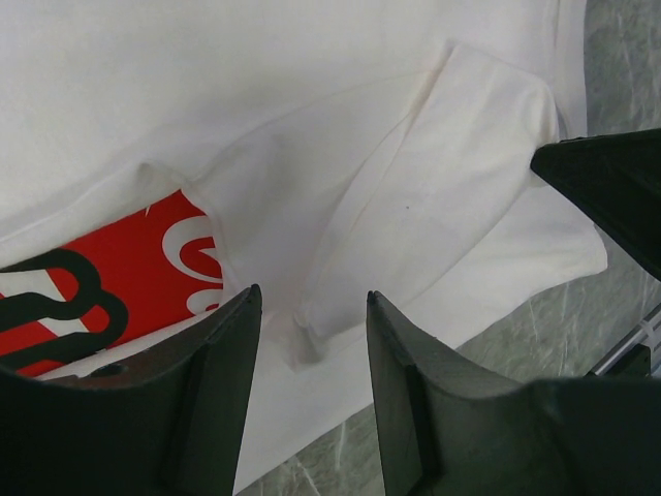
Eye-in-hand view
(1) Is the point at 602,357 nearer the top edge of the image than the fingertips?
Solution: no
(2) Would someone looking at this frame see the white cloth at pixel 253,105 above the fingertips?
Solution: yes
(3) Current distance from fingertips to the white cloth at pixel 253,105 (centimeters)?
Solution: 9.1
